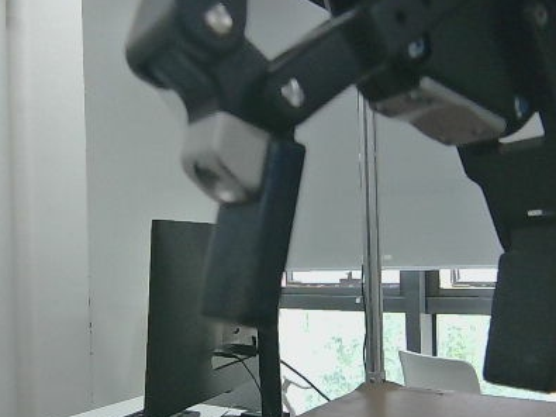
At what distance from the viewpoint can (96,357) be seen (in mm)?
2334

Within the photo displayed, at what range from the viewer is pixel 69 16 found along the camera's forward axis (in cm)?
243.0

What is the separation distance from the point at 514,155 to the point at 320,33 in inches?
3.01

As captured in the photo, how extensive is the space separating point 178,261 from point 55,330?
60.39 inches

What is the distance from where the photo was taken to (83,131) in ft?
7.795

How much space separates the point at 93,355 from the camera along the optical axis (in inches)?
91.62

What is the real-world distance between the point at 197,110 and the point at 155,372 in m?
0.916

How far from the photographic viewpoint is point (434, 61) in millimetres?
162

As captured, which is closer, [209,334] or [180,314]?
[180,314]

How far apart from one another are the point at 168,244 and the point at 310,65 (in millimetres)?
915

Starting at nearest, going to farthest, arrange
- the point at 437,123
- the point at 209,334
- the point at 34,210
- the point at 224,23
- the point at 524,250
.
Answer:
the point at 224,23
the point at 437,123
the point at 524,250
the point at 209,334
the point at 34,210

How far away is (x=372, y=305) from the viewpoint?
1387mm

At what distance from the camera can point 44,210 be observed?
244.8 centimetres

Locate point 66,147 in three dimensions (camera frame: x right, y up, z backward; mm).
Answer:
(-776, 224, -2410)

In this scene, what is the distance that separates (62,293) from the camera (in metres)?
2.390

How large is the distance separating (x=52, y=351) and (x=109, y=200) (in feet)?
1.979

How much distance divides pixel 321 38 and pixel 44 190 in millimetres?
2465

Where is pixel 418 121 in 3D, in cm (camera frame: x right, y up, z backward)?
(3.8, 2.3, -17.8)

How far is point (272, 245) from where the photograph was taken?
0.174 metres

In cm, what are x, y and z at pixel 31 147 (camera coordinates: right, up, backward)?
(-93.7, 23.2, -249.3)

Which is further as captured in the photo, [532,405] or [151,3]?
[532,405]

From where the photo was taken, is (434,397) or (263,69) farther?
(434,397)

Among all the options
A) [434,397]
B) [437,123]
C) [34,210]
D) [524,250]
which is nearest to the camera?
[437,123]
